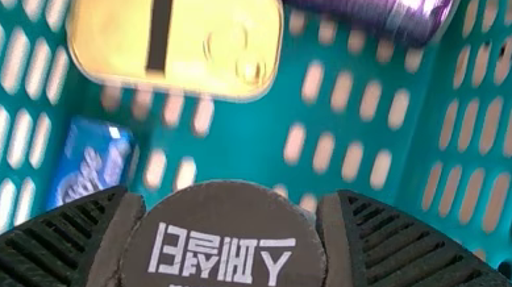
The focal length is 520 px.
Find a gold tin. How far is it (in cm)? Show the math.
Pixel: (152, 25)
Endpoints: (68, 15), (280, 42)
Span in pixels = √((280 - 68)² + (42 - 15)²) = 214 px
Physical span ≈ 10.1 cm
Distance from the camera = focal length · physical span / span in pixels = 520 · 10.1 / 214 = 24.5 cm
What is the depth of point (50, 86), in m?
0.251
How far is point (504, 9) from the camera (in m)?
0.250
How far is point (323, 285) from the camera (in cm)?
9.5
